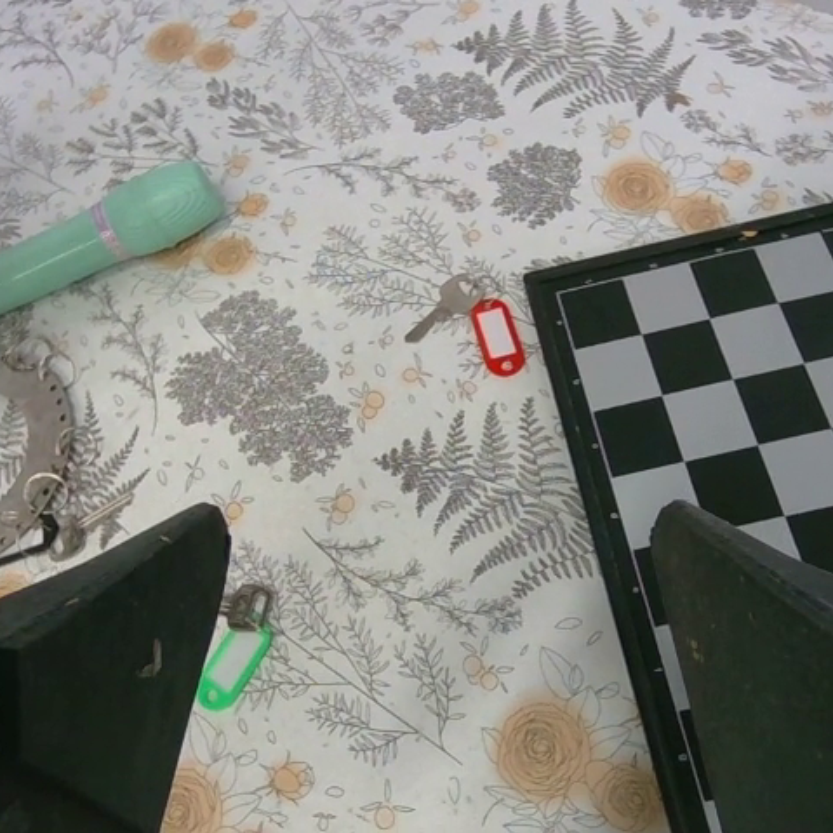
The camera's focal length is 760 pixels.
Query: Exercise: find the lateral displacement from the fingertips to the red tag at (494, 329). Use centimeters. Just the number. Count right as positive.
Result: +2.9
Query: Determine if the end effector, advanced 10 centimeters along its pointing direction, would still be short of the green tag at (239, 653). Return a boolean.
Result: false
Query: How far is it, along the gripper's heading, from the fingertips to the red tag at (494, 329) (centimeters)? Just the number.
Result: 22.9
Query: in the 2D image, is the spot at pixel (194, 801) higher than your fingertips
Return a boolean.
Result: false
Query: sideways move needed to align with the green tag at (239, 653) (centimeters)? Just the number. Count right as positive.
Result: -10.1
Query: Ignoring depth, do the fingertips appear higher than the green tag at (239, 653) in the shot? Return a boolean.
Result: true
